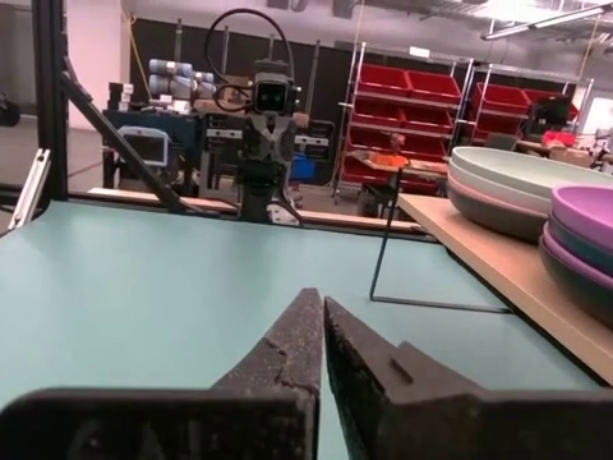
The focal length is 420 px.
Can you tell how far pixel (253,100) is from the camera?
Approx. 59 cm.
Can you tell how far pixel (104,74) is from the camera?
Approx. 417 cm.
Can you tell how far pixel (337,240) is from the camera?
Approx. 77 cm.
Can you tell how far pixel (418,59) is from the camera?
Approx. 445 cm.
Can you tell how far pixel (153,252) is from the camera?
Approx. 59 cm.
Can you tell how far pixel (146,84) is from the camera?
Approx. 321 cm.
